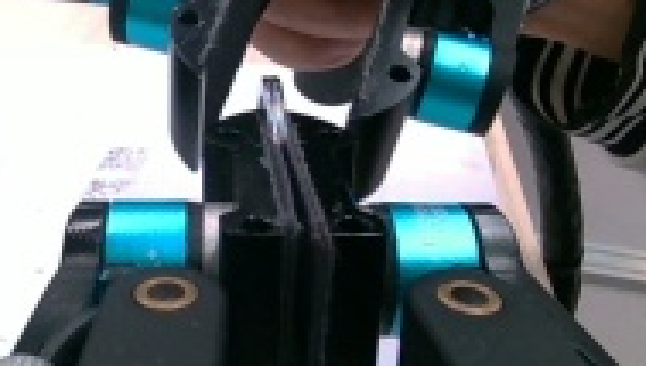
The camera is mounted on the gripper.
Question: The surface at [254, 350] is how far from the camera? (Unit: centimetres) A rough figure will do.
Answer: Approximately 8 cm

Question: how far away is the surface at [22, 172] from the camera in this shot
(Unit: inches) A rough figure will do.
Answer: Approximately 15 in

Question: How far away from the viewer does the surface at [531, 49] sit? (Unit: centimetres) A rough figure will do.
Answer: Approximately 28 cm

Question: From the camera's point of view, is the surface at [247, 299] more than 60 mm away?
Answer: Yep

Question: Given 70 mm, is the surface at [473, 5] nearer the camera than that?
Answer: Nope

